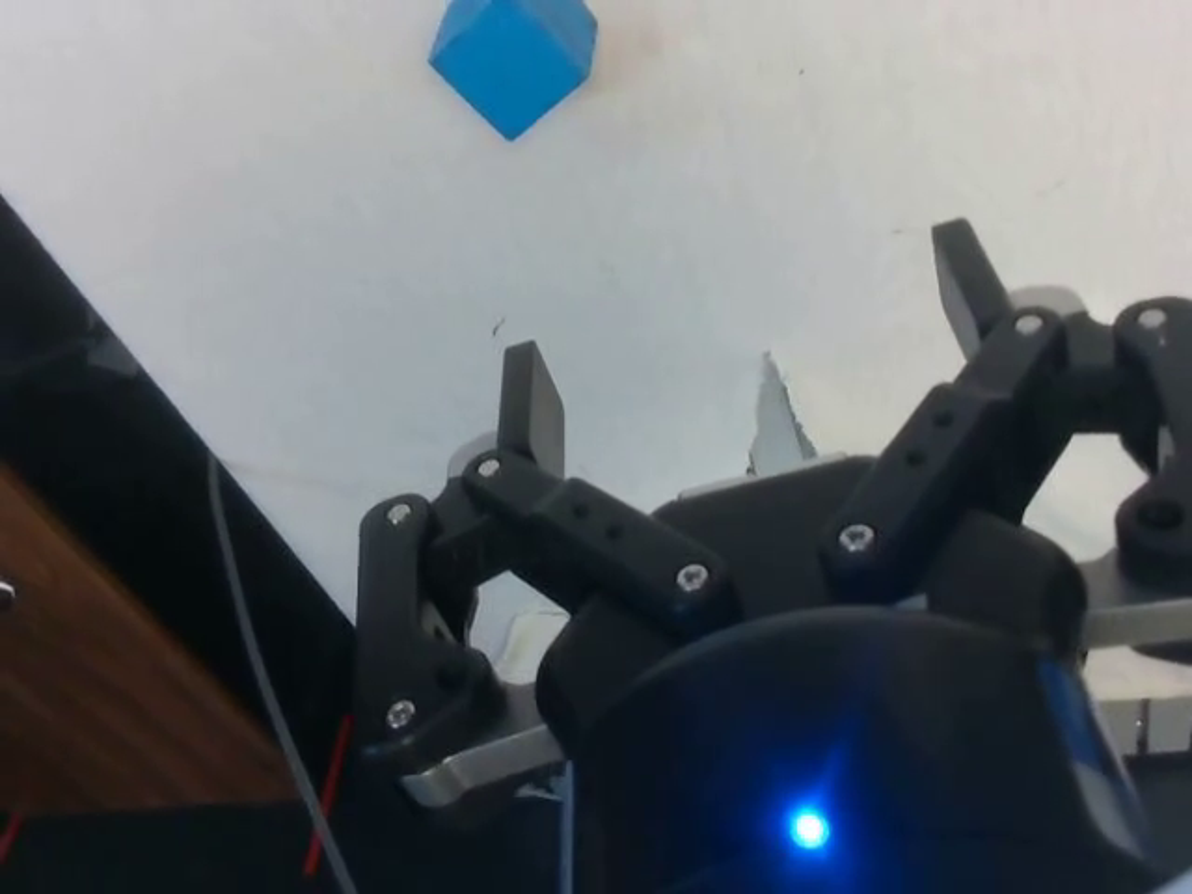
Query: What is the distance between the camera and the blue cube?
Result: approximately 0.477 meters
